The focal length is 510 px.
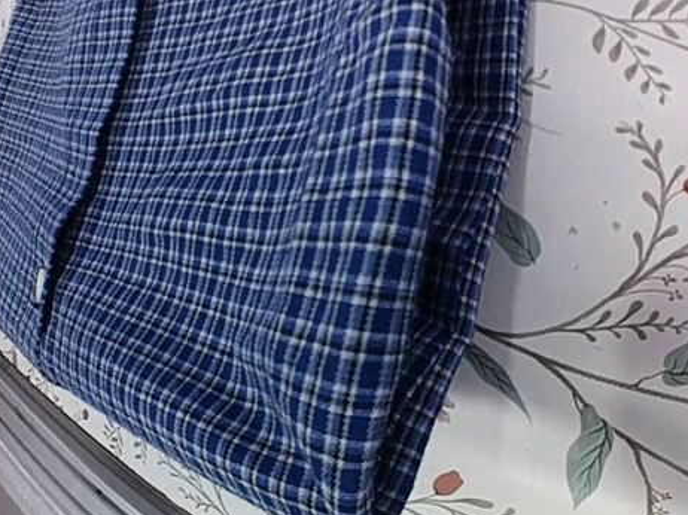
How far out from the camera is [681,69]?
0.332 ft

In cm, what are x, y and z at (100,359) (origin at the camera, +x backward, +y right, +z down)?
(-17.1, -9.0, 3.7)

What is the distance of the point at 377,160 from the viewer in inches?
4.11

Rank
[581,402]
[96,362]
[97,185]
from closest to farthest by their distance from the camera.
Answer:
[581,402], [96,362], [97,185]

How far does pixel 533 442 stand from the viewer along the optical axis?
0.418 ft

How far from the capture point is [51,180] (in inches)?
8.43

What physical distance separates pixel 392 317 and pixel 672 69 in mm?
93

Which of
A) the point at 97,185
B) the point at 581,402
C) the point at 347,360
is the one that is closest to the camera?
the point at 347,360

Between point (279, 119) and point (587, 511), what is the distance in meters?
0.15

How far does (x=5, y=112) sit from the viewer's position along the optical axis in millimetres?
257

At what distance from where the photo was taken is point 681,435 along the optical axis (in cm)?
10.5

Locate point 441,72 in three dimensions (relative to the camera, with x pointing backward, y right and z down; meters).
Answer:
(-0.105, 0.021, -0.041)

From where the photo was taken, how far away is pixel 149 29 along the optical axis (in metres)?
0.19

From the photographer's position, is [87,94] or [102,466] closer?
[87,94]

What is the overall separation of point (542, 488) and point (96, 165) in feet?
0.68

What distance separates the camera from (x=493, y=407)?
13.3cm

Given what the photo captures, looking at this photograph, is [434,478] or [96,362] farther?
[96,362]

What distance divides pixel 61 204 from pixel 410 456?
0.609ft

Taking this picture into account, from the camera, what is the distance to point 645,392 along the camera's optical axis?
11.1cm

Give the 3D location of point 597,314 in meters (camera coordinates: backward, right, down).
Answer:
(-0.117, 0.064, 0.014)

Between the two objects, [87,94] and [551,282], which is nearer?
[551,282]

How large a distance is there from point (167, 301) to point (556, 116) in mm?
136

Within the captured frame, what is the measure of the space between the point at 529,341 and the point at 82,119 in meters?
0.20
